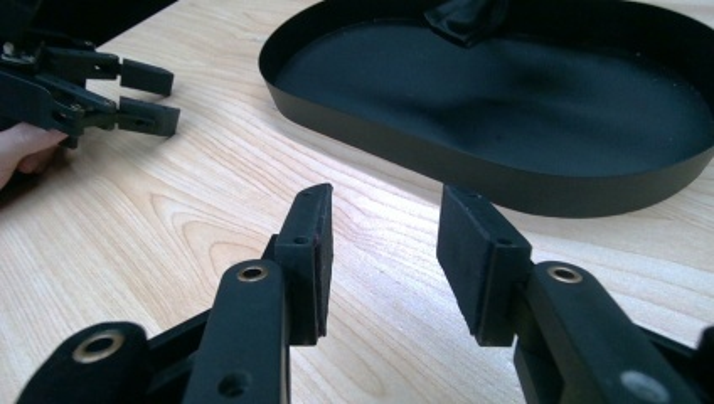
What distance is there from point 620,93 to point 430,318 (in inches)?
6.97

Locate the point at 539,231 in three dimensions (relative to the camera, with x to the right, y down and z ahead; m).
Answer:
(0.086, 0.014, 0.171)

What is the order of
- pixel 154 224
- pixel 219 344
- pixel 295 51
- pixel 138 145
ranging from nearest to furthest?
pixel 219 344 < pixel 154 224 < pixel 138 145 < pixel 295 51

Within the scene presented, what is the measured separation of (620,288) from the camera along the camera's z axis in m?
0.148

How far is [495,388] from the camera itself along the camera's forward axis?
13.5cm

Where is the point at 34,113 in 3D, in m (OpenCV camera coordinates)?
(-0.205, -0.056, 0.231)

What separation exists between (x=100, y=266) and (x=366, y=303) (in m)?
0.165

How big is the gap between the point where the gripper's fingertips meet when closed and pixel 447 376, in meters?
0.073

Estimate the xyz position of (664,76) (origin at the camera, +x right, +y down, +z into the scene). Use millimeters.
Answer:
(181, -73, 213)

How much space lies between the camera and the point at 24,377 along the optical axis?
0.593 ft

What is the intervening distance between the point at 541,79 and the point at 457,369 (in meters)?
0.189

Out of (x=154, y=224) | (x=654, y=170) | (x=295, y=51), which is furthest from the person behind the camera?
(x=295, y=51)

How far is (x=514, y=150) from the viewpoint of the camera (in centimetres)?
20.2

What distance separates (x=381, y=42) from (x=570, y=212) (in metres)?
0.212

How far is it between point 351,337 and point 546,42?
0.787 feet

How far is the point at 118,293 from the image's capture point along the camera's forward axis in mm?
201

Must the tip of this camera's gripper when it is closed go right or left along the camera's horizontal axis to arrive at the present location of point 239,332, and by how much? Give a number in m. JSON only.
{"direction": "left", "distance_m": 0.026}

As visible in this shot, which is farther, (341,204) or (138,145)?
(138,145)

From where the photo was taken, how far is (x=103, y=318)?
0.632 ft

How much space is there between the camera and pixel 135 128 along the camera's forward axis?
26.7cm

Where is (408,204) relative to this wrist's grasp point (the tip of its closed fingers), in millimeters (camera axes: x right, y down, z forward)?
(19, -5, 85)

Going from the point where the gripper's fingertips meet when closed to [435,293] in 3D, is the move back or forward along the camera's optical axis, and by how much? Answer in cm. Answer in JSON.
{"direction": "forward", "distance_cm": 5.1}

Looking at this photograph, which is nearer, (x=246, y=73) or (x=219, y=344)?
(x=219, y=344)

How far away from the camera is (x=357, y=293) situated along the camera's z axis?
0.171 m

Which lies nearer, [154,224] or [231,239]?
[231,239]

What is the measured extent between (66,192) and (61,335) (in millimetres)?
129

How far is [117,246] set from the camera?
0.225 metres
